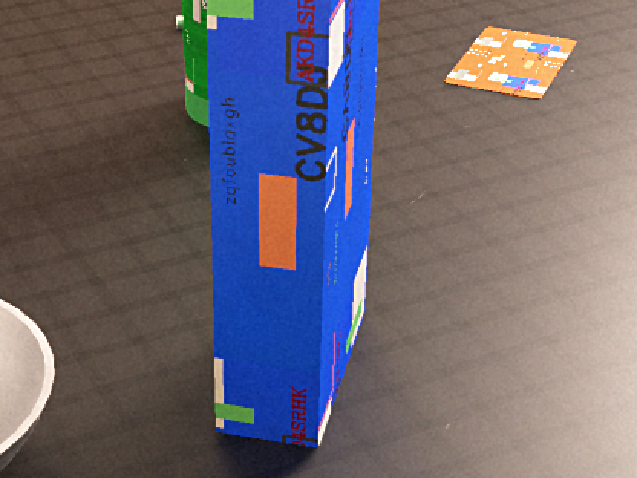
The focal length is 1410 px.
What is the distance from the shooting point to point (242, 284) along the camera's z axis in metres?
0.475

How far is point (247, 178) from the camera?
1.490ft

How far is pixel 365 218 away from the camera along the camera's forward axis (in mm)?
546

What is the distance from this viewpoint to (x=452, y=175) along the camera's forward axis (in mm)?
685

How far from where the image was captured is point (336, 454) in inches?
19.79

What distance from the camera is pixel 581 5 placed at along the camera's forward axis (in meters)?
0.878

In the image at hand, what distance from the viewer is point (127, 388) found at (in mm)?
533
